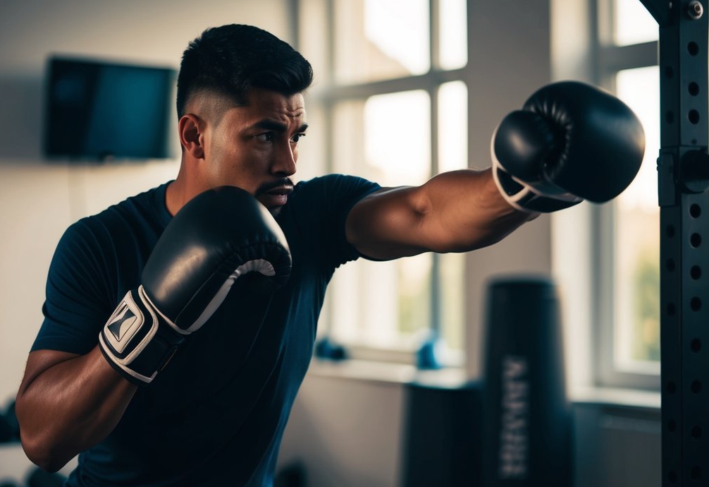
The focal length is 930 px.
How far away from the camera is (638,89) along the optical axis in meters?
3.98

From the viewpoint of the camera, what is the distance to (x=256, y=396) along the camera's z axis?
5.49ft

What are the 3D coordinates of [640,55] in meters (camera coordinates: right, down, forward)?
(1.20, -0.79, 3.92)

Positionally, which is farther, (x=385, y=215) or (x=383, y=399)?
(x=383, y=399)

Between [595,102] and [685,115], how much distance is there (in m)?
0.36

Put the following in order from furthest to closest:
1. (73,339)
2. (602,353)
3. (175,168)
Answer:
(175,168) → (602,353) → (73,339)

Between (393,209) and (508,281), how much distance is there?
204cm

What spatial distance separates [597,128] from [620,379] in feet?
9.57

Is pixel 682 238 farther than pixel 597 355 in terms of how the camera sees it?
No

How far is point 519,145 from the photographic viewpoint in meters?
1.33

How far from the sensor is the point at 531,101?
1388 millimetres

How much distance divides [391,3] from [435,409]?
2.42 m

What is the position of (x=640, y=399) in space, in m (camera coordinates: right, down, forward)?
(1.14, 0.62, 3.72)

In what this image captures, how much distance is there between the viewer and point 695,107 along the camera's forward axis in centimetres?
162

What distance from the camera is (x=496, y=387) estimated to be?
141 inches

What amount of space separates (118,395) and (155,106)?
3.59m

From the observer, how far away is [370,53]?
5367 millimetres

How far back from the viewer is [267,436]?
1.73 meters

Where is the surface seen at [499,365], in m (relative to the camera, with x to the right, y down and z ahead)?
(0.56, 0.47, 3.59)

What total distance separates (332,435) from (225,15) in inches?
93.5

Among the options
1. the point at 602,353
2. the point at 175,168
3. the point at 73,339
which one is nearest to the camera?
the point at 73,339

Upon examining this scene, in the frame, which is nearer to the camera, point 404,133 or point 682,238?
point 682,238

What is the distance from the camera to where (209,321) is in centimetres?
164
